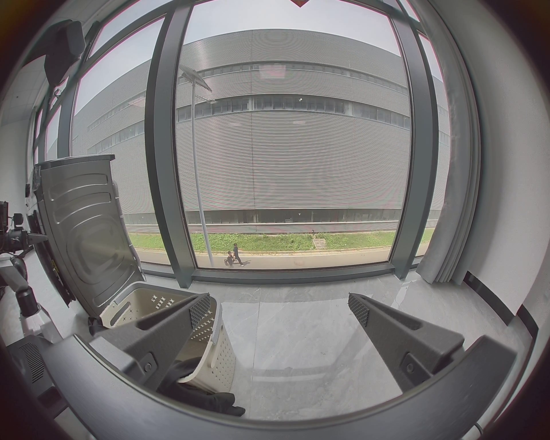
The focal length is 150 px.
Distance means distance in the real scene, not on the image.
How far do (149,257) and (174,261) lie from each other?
0.449 metres

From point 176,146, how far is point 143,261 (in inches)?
37.93

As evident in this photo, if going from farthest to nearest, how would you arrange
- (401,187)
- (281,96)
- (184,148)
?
(401,187) → (184,148) → (281,96)

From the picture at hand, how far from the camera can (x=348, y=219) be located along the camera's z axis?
84.6 cm

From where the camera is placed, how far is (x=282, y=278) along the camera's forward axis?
888 millimetres

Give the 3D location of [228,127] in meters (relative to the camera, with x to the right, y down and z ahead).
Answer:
(-0.240, -0.468, 0.661)

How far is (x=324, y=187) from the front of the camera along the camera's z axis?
2.556ft

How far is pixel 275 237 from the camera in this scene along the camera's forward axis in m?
0.878

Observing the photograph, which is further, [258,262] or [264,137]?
[258,262]

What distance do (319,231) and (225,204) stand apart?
56.5 centimetres

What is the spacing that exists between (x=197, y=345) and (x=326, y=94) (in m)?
1.331

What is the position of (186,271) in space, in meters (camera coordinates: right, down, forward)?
(-0.556, 0.321, 0.819)

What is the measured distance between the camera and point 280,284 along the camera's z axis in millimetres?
896

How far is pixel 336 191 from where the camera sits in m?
0.787

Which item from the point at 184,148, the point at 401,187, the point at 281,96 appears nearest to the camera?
the point at 281,96

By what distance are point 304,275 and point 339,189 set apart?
0.566m

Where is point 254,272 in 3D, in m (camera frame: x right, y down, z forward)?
(-0.136, 0.343, 0.939)

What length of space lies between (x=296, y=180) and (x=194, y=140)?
1.935 ft

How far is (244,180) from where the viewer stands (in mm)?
761

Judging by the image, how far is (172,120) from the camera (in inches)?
24.04

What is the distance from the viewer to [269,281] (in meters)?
0.889

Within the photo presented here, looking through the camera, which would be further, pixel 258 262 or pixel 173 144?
pixel 258 262

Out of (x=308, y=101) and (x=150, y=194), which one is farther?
(x=150, y=194)
